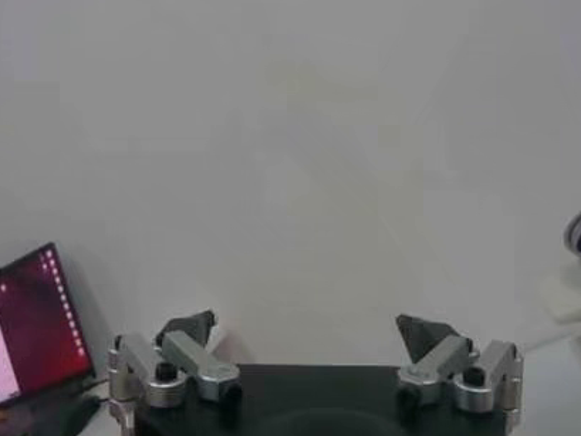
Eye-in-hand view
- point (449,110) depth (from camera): 66.9 cm
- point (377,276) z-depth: 71.6 cm
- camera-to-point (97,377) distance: 83.5 cm
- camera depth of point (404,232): 70.0 cm
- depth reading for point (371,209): 70.8 cm
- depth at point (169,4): 75.3 cm
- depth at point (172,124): 77.1 cm
